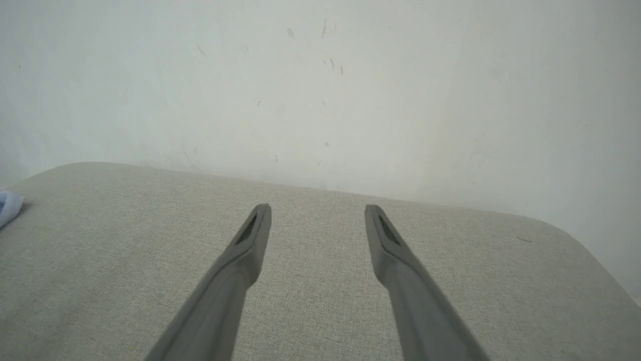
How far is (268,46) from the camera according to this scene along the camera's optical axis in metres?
0.472

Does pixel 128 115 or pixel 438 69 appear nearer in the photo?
pixel 438 69

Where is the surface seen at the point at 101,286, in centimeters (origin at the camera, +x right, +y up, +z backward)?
(-23.1, -11.3, -25.3)

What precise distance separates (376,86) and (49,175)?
0.690 m

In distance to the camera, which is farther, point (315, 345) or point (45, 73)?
point (45, 73)

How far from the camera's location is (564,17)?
1.132 feet

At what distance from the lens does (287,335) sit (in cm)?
21.7

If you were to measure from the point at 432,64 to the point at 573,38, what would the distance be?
0.681ft

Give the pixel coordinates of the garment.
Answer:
(7, 208)

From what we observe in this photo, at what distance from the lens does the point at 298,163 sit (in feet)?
1.941

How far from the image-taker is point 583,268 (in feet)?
1.012

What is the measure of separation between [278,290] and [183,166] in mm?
575

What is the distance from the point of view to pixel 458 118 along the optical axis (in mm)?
456

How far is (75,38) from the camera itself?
0.564m

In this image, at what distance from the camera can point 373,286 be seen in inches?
10.41

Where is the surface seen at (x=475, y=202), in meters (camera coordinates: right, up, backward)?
(0.341, -0.048, -0.530)

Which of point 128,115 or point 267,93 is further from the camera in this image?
point 128,115

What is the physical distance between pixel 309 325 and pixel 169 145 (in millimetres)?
638
